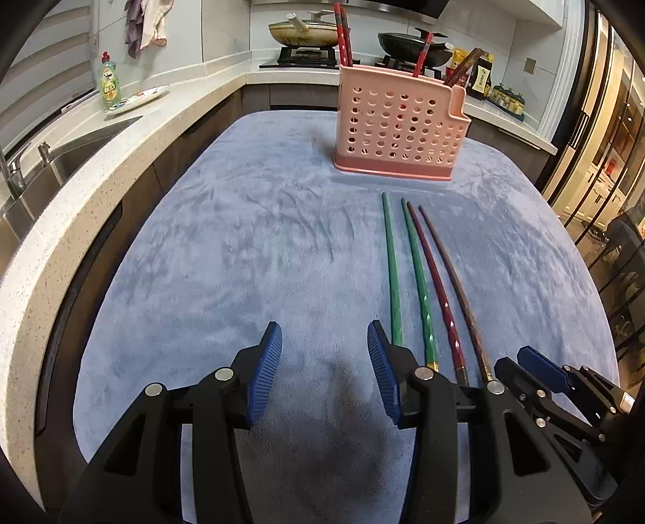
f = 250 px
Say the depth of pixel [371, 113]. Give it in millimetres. ~261 millimetres
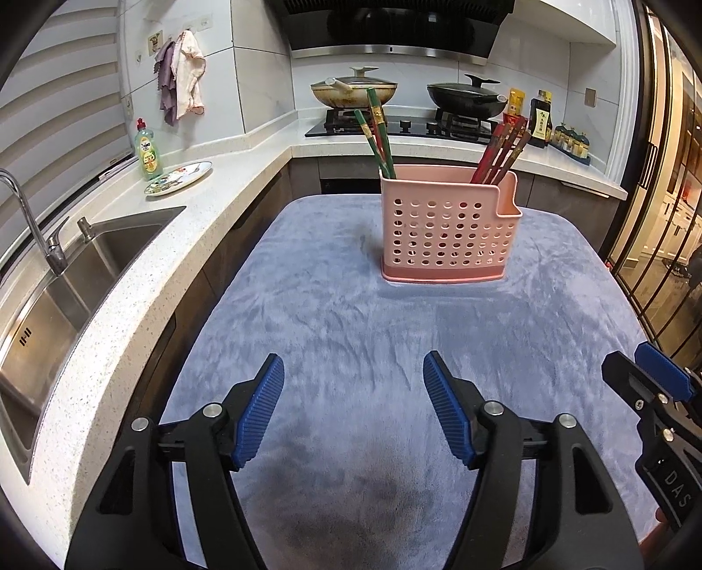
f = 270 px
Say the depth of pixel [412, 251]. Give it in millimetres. ~338 millimetres
